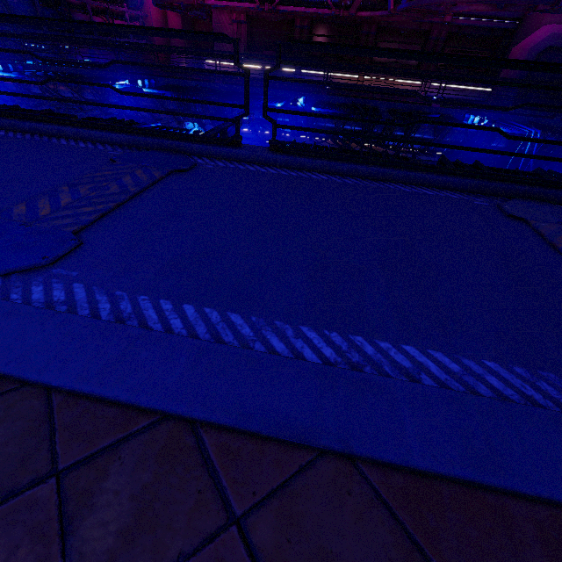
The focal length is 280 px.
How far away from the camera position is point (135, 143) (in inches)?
168

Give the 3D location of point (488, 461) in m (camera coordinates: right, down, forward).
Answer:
(0.77, 0.67, 1.04)

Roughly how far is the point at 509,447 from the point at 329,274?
1.35 meters

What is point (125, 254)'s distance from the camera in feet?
7.00

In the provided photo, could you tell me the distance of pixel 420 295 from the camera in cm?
201

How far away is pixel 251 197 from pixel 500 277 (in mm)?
2451

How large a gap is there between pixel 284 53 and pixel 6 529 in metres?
29.4

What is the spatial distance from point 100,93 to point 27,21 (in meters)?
16.0

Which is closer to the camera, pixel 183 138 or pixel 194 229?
pixel 194 229

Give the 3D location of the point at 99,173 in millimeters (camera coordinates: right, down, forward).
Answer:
(-2124, -1260, 3291)

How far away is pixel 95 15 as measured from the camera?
25.2 metres

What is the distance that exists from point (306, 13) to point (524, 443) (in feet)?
90.3

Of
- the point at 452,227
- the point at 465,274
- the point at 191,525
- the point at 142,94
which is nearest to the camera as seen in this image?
the point at 191,525

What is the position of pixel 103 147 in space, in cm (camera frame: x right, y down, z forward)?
(-263, -197, 416)

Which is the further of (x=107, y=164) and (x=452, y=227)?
(x=107, y=164)

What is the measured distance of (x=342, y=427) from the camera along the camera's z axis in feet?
3.61

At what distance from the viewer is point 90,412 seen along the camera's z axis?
1.11 metres

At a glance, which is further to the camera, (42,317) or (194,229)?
(194,229)

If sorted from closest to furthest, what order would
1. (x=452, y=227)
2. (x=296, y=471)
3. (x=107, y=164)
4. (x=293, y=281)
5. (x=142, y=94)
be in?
1. (x=296, y=471)
2. (x=293, y=281)
3. (x=452, y=227)
4. (x=107, y=164)
5. (x=142, y=94)

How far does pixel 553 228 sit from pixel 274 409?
3.67 metres

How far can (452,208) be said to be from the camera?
3.33 m

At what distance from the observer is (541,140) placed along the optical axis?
3521mm

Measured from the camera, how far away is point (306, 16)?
21.1m
